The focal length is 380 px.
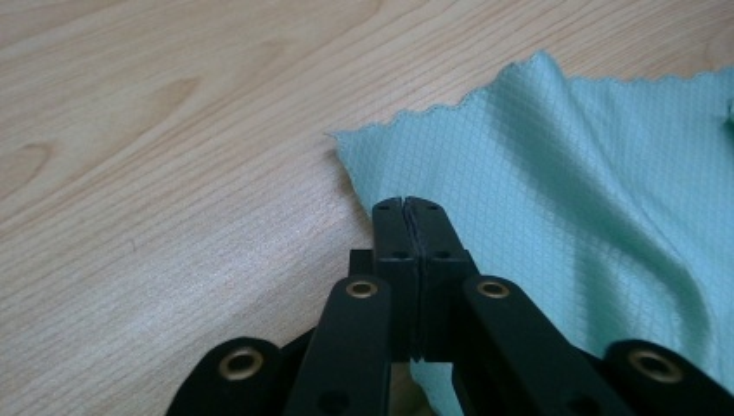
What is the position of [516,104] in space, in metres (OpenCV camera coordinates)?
(0.051, -0.035, 0.127)

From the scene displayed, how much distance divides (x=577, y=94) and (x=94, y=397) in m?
0.182

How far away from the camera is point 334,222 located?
0.384 feet

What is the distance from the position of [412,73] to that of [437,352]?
10.5 centimetres

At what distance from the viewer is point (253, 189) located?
120 mm

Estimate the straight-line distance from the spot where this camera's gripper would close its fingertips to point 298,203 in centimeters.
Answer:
3.3

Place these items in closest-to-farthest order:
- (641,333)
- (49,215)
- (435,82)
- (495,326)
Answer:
(495,326) → (641,333) → (49,215) → (435,82)

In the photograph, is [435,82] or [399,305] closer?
[399,305]

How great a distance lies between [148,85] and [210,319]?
0.088 metres

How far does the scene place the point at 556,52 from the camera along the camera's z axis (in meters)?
0.153

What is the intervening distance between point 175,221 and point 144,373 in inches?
1.68

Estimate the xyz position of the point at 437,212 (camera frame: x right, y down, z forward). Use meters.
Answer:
(0.017, 0.001, 0.093)

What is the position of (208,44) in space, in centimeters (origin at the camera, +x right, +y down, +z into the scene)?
(-6.1, -6.3, 14.3)

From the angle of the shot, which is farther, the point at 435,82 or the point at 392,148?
the point at 435,82

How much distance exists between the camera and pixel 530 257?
0.377 feet

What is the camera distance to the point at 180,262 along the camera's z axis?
109 millimetres

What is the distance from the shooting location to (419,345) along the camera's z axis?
0.080 m

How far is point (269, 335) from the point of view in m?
0.103

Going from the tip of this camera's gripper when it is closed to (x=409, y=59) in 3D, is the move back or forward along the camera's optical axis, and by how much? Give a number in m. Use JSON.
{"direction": "forward", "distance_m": 0.033}

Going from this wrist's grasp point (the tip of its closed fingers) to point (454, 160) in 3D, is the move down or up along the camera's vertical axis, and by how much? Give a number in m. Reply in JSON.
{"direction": "up", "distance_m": 0.024}

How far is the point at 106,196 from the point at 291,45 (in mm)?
84

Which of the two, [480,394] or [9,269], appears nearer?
[480,394]

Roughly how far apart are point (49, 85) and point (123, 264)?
0.248 ft

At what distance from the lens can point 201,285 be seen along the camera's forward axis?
0.350ft

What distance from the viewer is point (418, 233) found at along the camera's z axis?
0.085 m

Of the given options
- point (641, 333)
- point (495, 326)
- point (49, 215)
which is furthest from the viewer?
point (49, 215)

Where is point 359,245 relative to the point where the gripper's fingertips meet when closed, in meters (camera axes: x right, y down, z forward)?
(-0.012, 0.004, 0.001)
